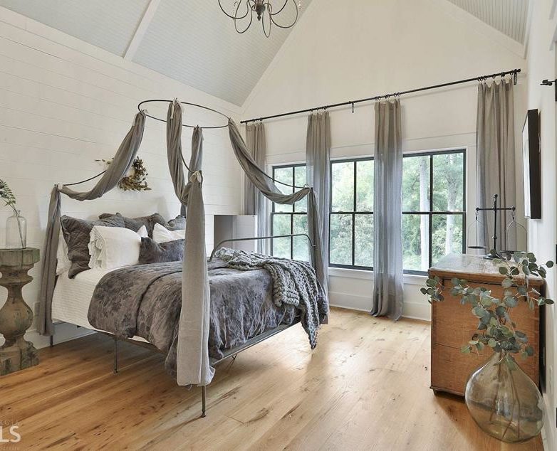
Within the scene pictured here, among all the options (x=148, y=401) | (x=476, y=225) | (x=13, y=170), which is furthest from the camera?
(x=476, y=225)

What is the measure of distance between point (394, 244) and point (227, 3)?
368 centimetres

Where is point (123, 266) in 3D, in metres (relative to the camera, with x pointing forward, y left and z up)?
(3.45, 1.46, -0.39)

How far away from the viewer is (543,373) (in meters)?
2.34

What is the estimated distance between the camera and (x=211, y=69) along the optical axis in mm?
5234

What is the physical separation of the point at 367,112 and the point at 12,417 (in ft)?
15.6

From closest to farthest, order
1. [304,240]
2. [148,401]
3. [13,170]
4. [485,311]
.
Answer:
[485,311] → [148,401] → [13,170] → [304,240]

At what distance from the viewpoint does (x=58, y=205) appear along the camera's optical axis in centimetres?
358

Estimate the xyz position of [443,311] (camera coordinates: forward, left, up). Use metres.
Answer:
(2.55, -1.15, -0.60)

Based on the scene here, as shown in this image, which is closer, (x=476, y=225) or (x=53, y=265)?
(x=53, y=265)

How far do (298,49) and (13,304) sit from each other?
4.88m

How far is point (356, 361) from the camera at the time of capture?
10.6 ft

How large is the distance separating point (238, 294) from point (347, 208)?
9.53 ft

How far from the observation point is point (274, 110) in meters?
5.81

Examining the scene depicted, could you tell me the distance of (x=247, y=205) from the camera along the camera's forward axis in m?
5.99

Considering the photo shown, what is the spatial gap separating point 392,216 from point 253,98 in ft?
10.0

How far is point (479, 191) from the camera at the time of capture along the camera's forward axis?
13.4ft

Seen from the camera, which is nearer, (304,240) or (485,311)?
(485,311)

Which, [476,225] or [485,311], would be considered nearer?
[485,311]

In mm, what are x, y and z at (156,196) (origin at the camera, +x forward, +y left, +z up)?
(4773, 1588, 375)

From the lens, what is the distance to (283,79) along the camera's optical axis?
573cm

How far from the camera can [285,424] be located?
7.33 ft

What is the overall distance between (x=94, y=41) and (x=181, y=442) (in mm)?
4063
